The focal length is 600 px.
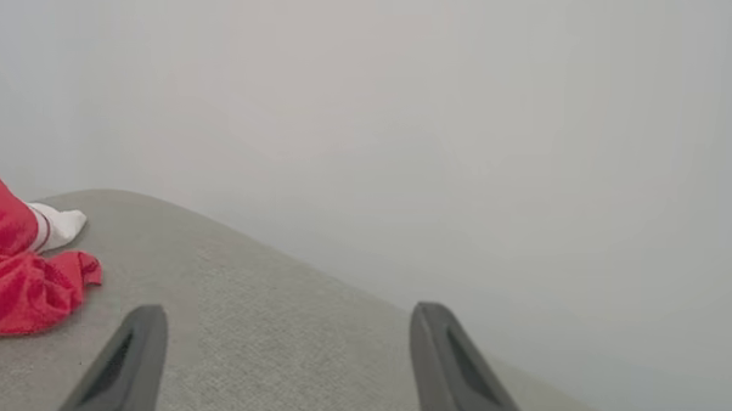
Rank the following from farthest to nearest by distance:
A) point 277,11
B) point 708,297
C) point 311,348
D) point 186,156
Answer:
point 186,156 → point 277,11 → point 708,297 → point 311,348

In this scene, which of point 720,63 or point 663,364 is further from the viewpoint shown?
point 663,364

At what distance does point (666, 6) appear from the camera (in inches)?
16.25

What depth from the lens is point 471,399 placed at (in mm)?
86

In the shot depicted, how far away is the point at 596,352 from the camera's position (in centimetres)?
51.1

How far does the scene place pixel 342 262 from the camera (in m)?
0.627

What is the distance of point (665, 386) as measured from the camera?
19.28 inches

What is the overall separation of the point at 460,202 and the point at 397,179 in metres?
0.062

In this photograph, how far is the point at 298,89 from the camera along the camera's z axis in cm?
58.9

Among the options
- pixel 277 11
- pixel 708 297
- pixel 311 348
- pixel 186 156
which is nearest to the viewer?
pixel 311 348

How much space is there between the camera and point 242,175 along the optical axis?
0.668m

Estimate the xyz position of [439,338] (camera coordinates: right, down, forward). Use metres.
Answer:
(0.011, 0.021, 0.098)

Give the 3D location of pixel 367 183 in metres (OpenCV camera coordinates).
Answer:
(0.001, -0.020, 0.579)

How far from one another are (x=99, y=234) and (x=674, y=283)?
0.435 meters

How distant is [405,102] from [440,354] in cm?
45.0

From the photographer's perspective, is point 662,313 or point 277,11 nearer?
point 662,313

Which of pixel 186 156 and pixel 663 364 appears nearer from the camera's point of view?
pixel 663 364

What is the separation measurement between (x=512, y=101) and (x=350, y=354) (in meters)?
0.234

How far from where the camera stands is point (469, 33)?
483 mm

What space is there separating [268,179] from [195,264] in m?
0.216

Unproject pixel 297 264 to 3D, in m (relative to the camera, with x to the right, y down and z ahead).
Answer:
(-0.054, 0.047, 0.472)

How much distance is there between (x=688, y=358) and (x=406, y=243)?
9.18 inches

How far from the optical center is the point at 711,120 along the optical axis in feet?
1.378
